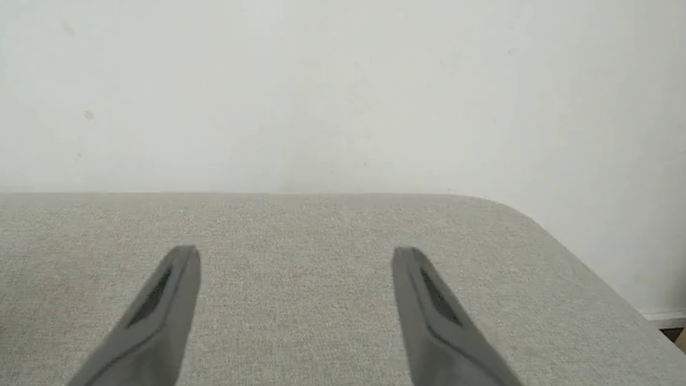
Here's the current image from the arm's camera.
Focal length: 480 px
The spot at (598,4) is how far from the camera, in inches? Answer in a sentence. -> The spot at (598,4) lies at roughly 22.1 inches from the camera.
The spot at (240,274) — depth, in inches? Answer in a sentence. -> The depth of the spot at (240,274) is 12.7 inches.
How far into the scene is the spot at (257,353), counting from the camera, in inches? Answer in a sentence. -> The spot at (257,353) sits 10.1 inches from the camera.
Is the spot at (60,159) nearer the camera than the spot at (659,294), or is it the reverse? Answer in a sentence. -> Of the spot at (60,159) and the spot at (659,294), the camera is closer to the spot at (60,159).
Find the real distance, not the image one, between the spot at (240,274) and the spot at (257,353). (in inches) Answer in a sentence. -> The spot at (240,274) and the spot at (257,353) sit about 3.1 inches from each other.
